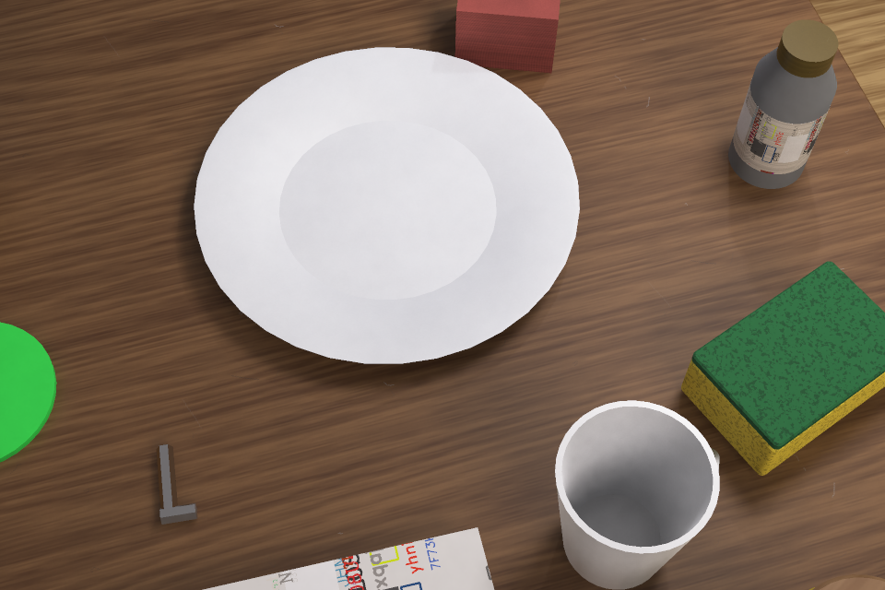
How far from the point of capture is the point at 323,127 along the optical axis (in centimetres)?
79.3

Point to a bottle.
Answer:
(785, 107)

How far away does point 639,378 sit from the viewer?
715 millimetres

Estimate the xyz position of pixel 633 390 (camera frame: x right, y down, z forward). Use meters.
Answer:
(0.104, 0.052, 0.711)

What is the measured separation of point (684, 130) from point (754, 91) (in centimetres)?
7.7

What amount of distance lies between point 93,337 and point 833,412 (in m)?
0.399

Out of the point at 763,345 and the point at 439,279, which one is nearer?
the point at 763,345

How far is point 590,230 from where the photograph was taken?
2.506 feet

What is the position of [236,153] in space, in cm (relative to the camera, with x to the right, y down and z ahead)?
(-12.2, -8.4, 77.2)

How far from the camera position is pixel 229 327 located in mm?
728

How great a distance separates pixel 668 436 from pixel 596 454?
0.039m

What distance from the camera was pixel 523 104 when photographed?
2.594 ft

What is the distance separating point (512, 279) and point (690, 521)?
18.2 centimetres

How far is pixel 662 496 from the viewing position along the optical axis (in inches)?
25.72

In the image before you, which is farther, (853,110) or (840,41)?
(840,41)

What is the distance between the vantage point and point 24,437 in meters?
0.688

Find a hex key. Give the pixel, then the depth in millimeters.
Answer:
[170,489], 670 millimeters

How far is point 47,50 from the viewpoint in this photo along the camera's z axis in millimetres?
829

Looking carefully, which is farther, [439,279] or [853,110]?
[853,110]
